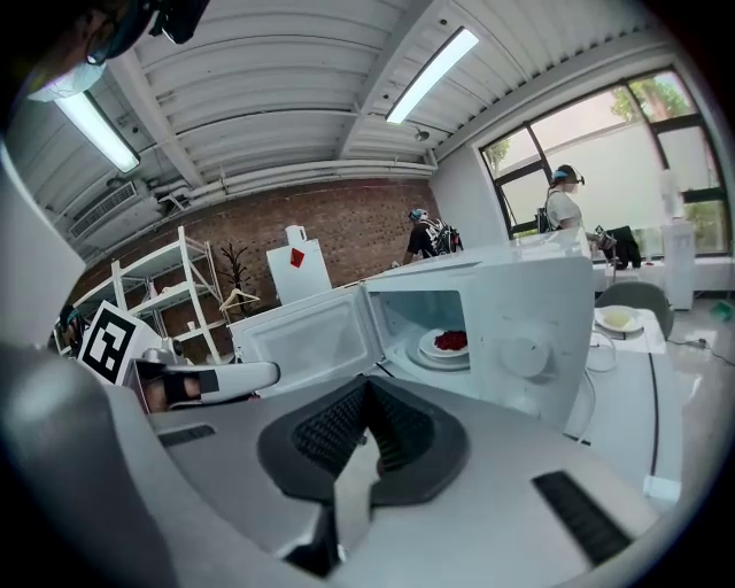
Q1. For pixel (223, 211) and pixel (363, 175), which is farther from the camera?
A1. pixel (363, 175)

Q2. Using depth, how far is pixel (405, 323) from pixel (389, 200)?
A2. 2.5 m

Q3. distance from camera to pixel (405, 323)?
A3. 0.4 m

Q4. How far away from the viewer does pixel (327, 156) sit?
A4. 2.0 m

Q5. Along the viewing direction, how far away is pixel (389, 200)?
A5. 2.5 m

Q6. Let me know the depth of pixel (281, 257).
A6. 1.4 m

